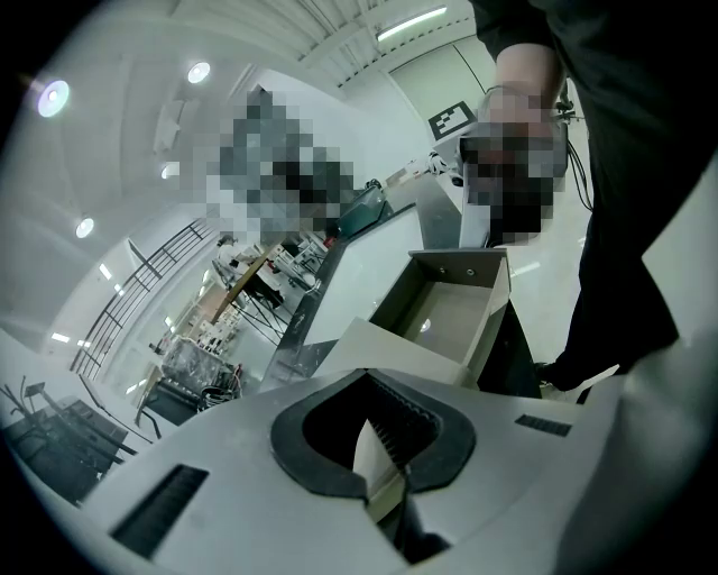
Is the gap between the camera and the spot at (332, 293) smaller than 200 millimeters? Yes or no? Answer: no
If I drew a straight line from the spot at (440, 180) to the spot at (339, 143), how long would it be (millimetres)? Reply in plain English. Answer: Somewhere around 2588 millimeters.
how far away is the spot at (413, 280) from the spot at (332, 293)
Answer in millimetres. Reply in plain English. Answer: Around 289 millimeters, point to point.
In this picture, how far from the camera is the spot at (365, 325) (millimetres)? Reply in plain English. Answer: Estimated at 153 millimeters.
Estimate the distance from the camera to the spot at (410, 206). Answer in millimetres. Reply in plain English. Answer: It's 508 millimeters away.
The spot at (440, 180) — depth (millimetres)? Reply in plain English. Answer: It's 2838 millimeters away.
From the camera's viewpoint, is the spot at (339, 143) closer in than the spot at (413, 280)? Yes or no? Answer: no
